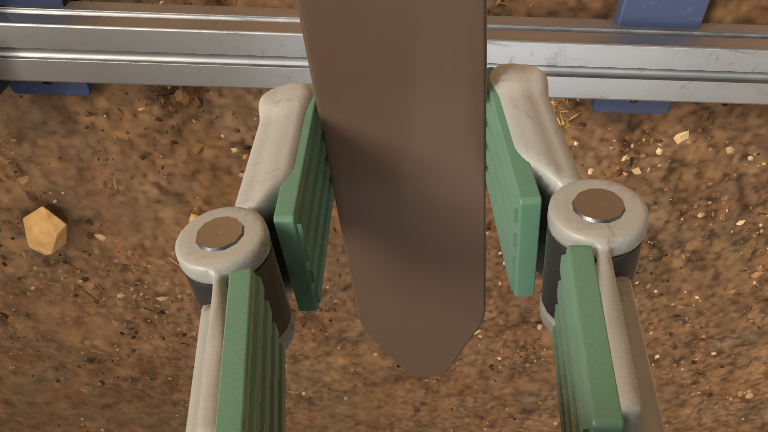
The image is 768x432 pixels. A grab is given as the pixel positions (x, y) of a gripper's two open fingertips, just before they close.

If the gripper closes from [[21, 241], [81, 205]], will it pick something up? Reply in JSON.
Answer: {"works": true}

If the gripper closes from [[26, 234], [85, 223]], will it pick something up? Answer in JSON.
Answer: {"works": true}

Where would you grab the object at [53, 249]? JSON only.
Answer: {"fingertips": [[14, 207], [82, 238]]}

